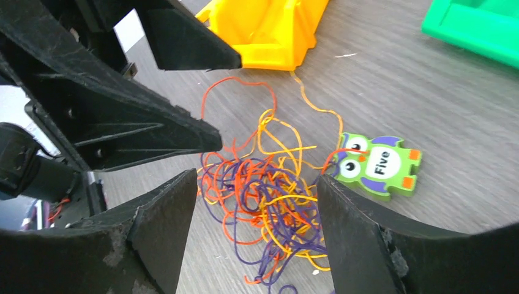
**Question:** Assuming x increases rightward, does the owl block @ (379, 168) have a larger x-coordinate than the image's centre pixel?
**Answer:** Yes.

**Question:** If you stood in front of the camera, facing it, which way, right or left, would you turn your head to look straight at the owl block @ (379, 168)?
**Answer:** Left.

